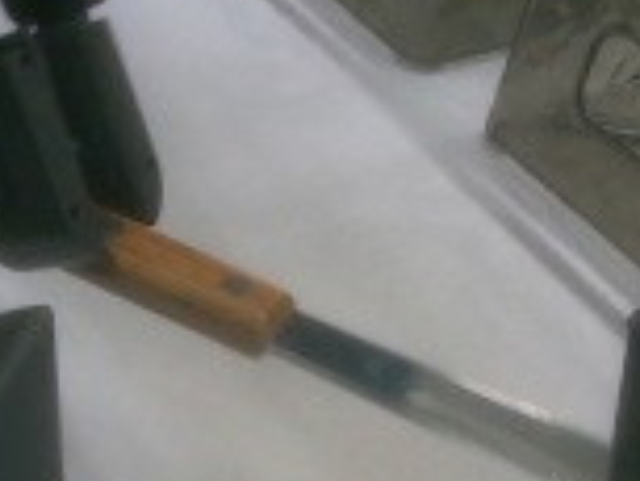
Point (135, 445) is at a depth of 208 millimeters.
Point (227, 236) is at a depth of 267 millimeters.
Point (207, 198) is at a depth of 278 millimeters.
